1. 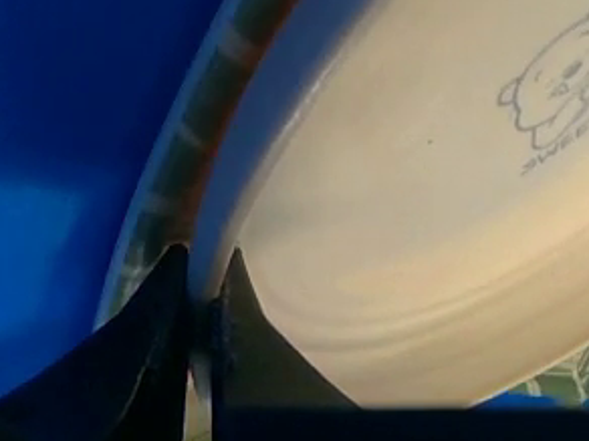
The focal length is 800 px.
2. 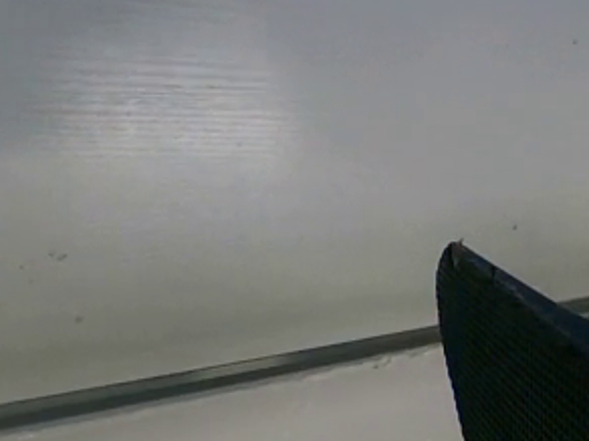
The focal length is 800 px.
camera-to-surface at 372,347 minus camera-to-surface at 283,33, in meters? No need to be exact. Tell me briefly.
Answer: By about 0.15 meters.
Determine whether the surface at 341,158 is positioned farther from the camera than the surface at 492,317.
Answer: yep
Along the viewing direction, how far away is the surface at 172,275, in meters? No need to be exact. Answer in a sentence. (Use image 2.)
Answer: It's 0.39 meters away.
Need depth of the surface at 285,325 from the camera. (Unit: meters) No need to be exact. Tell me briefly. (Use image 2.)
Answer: Approximately 0.45 meters.
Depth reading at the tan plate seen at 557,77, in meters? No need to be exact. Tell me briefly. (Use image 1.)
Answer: Depth: 0.17 meters.
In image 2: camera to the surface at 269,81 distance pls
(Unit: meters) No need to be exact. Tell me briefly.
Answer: Somewhere near 0.36 meters.
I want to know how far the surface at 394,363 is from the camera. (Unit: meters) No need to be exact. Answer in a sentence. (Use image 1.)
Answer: The camera is 0.22 meters from the surface at 394,363.
